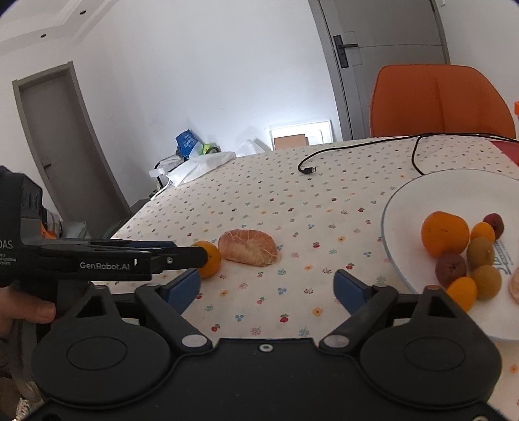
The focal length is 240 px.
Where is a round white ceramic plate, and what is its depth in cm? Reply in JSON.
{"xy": [471, 195], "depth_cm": 18.9}
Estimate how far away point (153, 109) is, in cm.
195.1
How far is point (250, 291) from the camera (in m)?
0.208
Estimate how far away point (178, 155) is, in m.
1.979
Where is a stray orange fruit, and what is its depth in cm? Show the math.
Location: (213, 263)
Edges: (204, 240), (212, 275)
Size in pixels = sqrt((212 - 204)^2 + (275 - 240)^2) = 36 px
Physical size ≈ 3.6 cm
Depth = focal length * physical size / size in pixels = 240 * 3.6 / 36 = 24.0 cm
